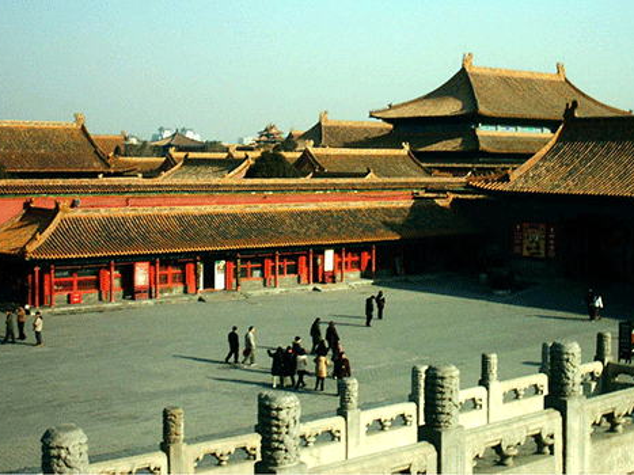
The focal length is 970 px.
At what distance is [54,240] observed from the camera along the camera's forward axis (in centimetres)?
3618

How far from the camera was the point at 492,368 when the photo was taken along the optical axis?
1764 centimetres

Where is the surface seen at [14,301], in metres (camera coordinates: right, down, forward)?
(-11.41, 2.43, 37.37)

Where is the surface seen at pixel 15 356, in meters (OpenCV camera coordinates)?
(-8.60, 3.40, 28.30)

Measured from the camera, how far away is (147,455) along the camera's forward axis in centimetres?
1324

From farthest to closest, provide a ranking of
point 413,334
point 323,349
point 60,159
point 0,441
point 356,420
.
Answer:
point 60,159
point 413,334
point 323,349
point 0,441
point 356,420

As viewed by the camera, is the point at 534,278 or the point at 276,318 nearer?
the point at 276,318

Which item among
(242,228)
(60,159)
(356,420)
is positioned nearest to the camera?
(356,420)

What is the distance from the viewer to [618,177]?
1605 inches

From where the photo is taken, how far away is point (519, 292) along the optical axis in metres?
40.8

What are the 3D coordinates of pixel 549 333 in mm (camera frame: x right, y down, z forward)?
(7583, 3129, 31443)

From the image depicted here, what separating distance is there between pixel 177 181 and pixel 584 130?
19.1 metres

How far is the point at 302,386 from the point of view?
2413 cm

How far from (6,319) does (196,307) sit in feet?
24.3

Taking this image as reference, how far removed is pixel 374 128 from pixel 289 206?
3691cm

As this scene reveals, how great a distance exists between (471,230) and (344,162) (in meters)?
13.6

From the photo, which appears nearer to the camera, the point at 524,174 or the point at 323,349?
the point at 323,349

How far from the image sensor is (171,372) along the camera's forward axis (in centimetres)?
2600

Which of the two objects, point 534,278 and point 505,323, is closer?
point 505,323

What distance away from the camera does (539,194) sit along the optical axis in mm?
42976

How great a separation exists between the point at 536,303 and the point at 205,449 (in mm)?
26551

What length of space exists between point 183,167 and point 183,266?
21.2 m

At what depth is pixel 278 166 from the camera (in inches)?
2310
